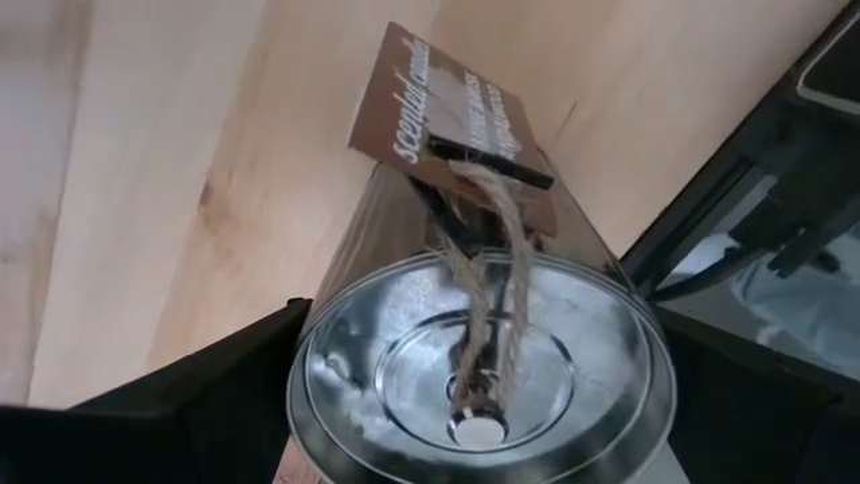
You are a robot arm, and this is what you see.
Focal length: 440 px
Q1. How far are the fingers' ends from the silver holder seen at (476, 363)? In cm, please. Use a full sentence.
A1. Right now, the silver holder seen at (476, 363) is 2.9 cm from the gripper tips.

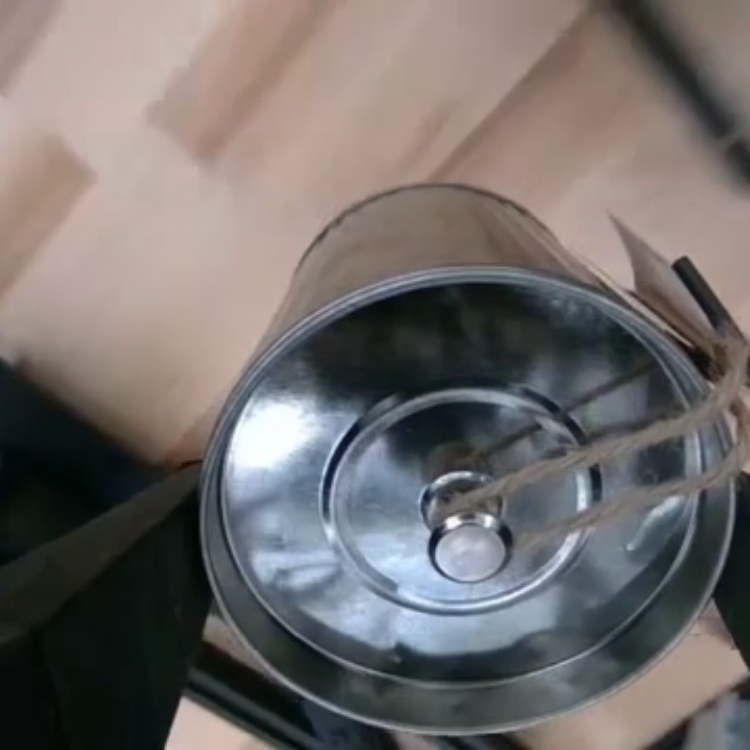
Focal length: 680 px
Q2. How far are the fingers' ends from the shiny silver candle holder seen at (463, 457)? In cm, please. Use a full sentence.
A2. Right now, the shiny silver candle holder seen at (463, 457) is 2.2 cm from the gripper tips.

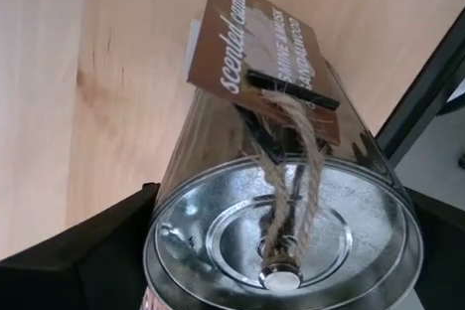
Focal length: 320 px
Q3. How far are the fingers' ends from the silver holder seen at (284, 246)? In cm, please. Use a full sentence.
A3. Right now, the silver holder seen at (284, 246) is 2.8 cm from the gripper tips.

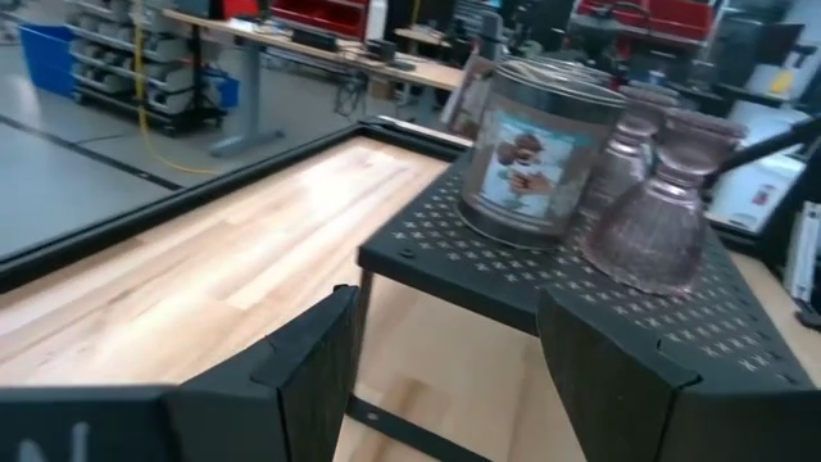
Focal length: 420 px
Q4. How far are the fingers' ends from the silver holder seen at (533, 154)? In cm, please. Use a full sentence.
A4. Right now, the silver holder seen at (533, 154) is 13.8 cm from the gripper tips.

